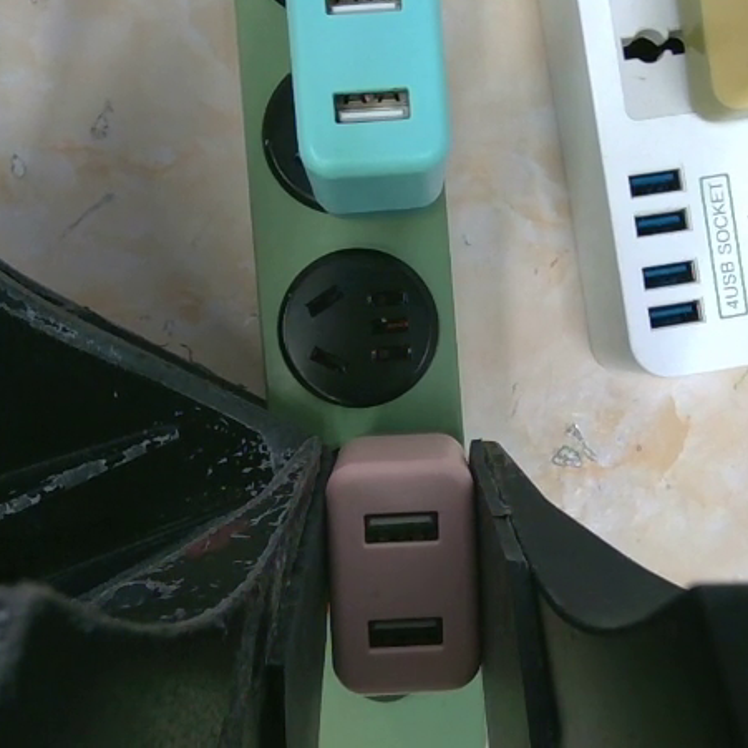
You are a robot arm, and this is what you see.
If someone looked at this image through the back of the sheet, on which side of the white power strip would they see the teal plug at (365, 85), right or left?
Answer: Right.
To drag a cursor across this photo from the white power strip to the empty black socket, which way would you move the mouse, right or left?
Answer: Left.
